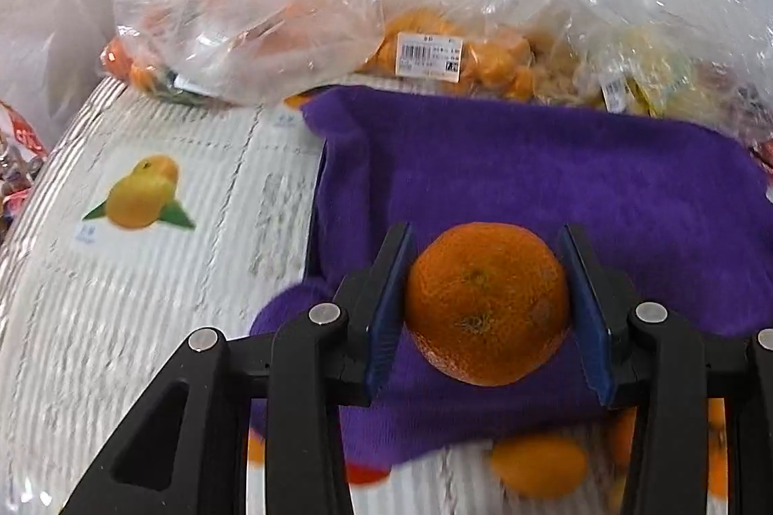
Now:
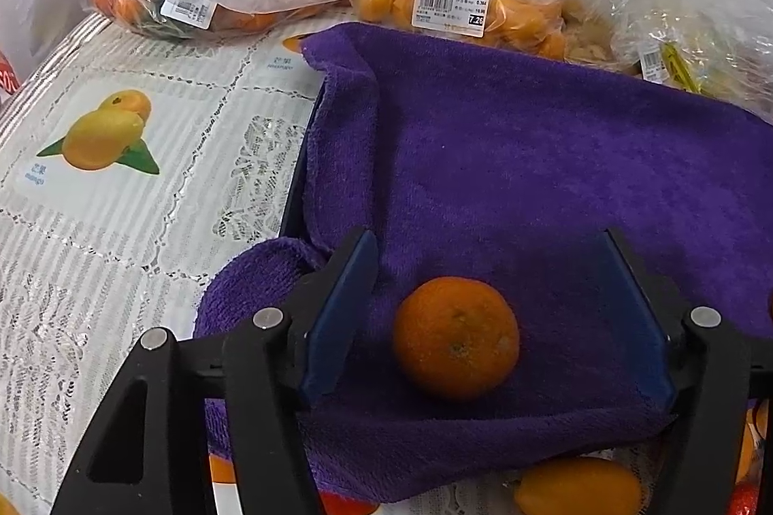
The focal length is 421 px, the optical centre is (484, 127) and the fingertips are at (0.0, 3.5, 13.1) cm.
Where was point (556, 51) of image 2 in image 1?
[526, 86]
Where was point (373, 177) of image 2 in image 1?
[372, 219]
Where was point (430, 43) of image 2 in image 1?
[411, 99]
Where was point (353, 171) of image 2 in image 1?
[355, 214]
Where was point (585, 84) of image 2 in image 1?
[549, 120]
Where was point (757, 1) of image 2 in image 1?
[702, 33]
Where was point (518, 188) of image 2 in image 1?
[491, 216]
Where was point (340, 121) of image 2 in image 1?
[342, 174]
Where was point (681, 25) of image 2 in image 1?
[637, 56]
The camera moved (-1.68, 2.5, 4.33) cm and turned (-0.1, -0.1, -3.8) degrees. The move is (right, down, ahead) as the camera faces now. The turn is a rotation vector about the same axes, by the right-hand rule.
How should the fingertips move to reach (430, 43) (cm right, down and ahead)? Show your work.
Match in image 1: (411, 99)
Lens distortion: small
Without the rotation = (411, 99) rotated by (0.1, 0.1, 3.8) degrees = (414, 94)
Parallax in y = 94 − 43 = 51 px
Pixels from centre = 94 − 127 = -33 px
Depth = (focal length × move down − pixels from centre × move ahead) ÷ parallax = (421 × 2.5 − (-33) × 4.33) ÷ 51 = (1052.5 − (-142.89)) ÷ 51 = 1195.39 ÷ 51 = 23.4 cm
Right of the camera ≈ -3.1 cm
Down from the camera ≈ -4.8 cm
Offset = (right, down, depth) − fingertips = (-3.1, -4.8, 23.4) − (0.0, 3.5, 13.1) = (-3.1, -8.3, 10.3) cm
Is that point where the fingertips would close? no
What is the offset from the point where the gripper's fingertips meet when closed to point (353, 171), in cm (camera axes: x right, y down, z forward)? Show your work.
Match in image 1: (355, 214)
Lens distortion: too large to triangulate
Depth ≈ 16.6 cm
Right of the camera ≈ -5.4 cm
Down from the camera ≈ 1.8 cm
Offset = (right, down, depth) − fingertips = (-5.4, 1.8, 16.6) − (0.0, 3.5, 13.1) = (-5.4, -1.7, 3.5) cm
Is that point where the fingertips would close? no
